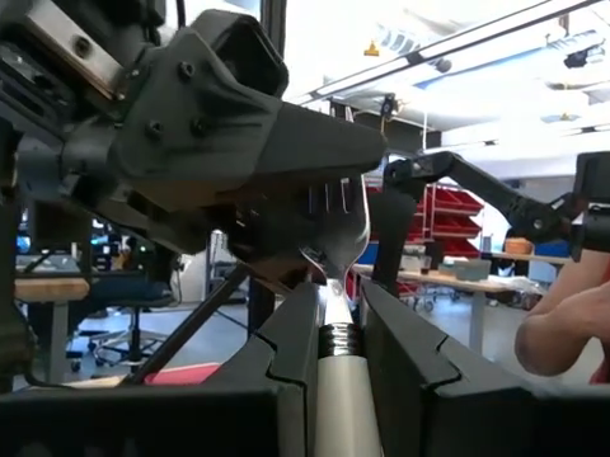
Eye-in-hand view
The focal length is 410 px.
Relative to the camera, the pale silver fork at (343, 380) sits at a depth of 3.1 in.
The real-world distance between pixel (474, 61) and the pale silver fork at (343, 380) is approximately 180.8 in.
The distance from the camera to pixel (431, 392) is 2.3 in.
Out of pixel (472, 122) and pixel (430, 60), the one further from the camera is pixel (472, 122).
